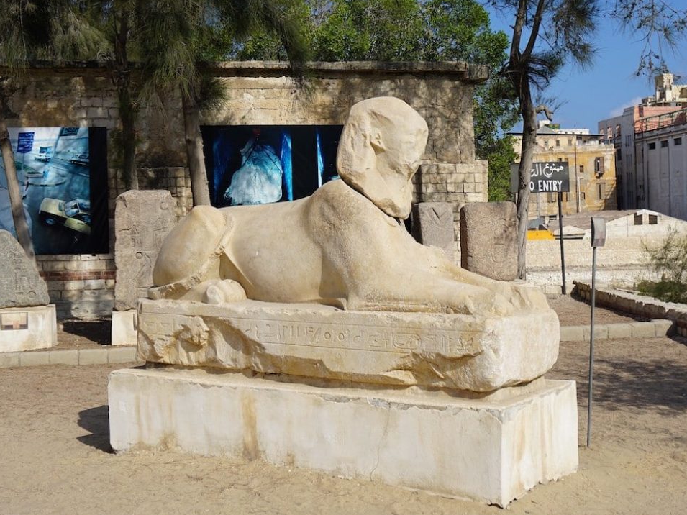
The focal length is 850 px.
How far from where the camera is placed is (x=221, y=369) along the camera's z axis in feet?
15.2

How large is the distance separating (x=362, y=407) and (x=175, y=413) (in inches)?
45.7

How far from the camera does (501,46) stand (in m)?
23.0

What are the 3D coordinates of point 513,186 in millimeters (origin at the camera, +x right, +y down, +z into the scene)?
(2678, -1113, 13354)

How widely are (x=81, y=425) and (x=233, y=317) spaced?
188 cm

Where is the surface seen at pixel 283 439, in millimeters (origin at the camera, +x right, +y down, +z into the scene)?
(-302, 921, 4301)

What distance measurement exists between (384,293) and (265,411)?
89 cm

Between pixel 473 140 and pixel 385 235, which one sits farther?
pixel 473 140

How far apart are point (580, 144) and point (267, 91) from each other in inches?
1323

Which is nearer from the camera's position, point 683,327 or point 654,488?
point 654,488

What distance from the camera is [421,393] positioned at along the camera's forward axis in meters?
4.01

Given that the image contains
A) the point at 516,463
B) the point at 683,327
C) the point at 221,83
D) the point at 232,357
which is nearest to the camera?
the point at 516,463

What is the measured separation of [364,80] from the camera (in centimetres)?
1364

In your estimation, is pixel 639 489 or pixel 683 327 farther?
pixel 683 327

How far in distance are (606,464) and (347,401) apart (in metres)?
1.49

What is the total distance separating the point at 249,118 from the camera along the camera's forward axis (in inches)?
522

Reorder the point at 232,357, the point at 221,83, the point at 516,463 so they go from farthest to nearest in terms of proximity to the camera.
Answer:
1. the point at 221,83
2. the point at 232,357
3. the point at 516,463

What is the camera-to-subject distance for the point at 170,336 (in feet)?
15.6

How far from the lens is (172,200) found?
30.8ft

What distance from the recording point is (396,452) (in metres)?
3.96

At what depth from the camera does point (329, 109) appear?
13.6 meters

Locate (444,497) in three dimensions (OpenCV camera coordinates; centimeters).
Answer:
(46, 108, 384)

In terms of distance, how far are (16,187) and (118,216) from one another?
109 inches
